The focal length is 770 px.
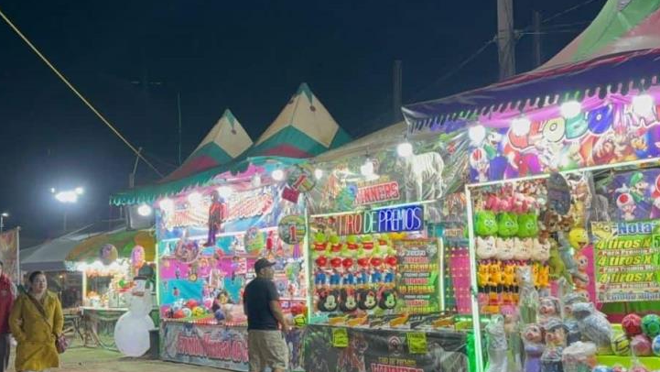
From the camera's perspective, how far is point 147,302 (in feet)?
52.9

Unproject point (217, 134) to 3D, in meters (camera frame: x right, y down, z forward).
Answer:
(-2.29, -1.05, 15.78)

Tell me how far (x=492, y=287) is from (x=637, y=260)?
1809 mm

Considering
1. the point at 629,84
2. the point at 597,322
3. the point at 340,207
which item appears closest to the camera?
the point at 629,84

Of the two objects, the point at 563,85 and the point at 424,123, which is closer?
the point at 563,85

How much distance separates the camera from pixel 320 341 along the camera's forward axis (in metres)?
11.3

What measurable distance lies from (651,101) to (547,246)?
8.17ft

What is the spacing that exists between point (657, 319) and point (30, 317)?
6.90 metres

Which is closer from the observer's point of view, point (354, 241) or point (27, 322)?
point (27, 322)

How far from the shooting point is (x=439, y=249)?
35.9 feet

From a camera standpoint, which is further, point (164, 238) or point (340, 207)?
point (164, 238)

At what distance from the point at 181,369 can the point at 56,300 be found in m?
5.16

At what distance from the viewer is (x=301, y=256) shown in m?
12.3

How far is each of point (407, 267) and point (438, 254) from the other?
0.50m

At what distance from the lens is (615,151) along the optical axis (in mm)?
8080

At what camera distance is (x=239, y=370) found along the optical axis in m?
13.1

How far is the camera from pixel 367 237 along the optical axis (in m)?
11.6

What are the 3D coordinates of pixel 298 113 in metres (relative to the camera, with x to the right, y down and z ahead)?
(-0.55, -1.28, 13.59)

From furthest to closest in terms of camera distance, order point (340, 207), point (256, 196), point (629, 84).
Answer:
point (256, 196), point (340, 207), point (629, 84)

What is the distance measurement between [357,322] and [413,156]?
258 centimetres

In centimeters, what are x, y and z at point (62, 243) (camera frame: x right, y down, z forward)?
(-918, 197, 2666)

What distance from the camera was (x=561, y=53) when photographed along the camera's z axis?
856cm

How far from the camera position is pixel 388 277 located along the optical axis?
11375 mm
